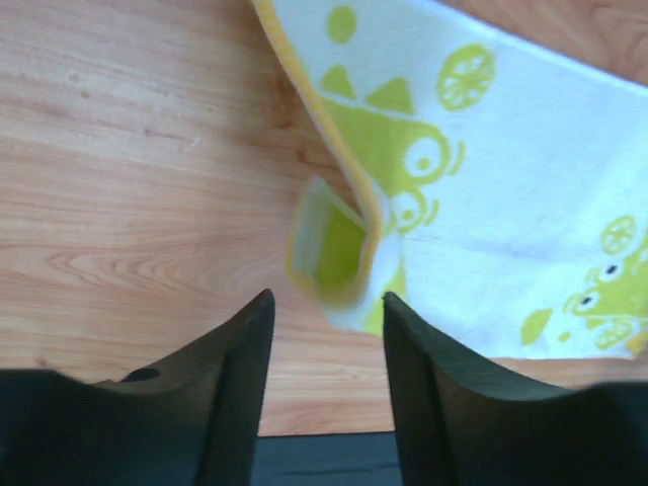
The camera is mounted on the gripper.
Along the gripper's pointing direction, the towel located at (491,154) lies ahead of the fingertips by 12.1 cm.
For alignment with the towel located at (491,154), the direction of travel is right.
